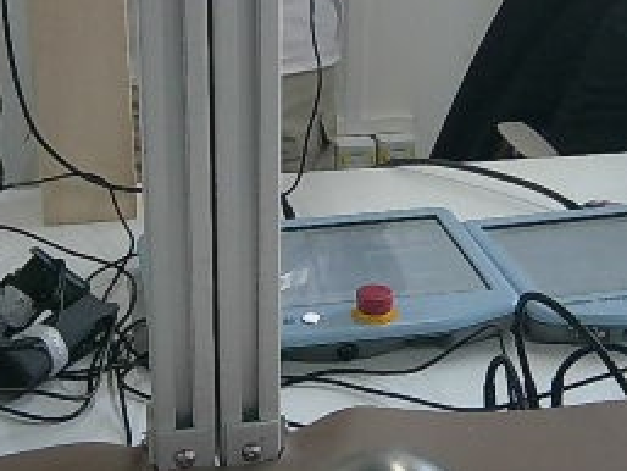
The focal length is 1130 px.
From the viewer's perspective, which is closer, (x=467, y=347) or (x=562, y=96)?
(x=467, y=347)

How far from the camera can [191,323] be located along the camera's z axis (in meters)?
0.54

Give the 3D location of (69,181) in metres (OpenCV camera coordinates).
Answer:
(-0.243, -0.053, 1.128)

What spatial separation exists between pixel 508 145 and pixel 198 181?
1.40 meters

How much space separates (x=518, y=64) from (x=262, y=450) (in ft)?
4.81

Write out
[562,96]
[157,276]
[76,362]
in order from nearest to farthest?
[157,276] < [76,362] < [562,96]

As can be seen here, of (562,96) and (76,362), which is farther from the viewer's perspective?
(562,96)

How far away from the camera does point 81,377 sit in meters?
0.86

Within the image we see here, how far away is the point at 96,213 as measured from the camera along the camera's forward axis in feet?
3.76

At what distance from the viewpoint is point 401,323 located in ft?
2.87

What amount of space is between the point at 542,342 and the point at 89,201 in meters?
0.48

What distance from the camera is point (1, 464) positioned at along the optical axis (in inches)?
22.11

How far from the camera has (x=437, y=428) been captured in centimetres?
60.7

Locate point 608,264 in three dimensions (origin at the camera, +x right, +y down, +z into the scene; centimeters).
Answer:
(25.8, 2.6, 99.2)

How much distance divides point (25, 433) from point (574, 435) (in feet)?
1.28

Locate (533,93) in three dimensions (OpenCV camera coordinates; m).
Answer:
(0.369, -0.238, 1.904)

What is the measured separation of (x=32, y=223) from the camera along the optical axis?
3.737 feet

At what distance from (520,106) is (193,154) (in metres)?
1.49

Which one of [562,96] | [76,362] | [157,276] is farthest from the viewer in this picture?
[562,96]

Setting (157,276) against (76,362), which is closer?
(157,276)

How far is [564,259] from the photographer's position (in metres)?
1.00

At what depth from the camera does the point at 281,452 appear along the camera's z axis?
0.57 meters

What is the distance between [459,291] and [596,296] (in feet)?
0.37
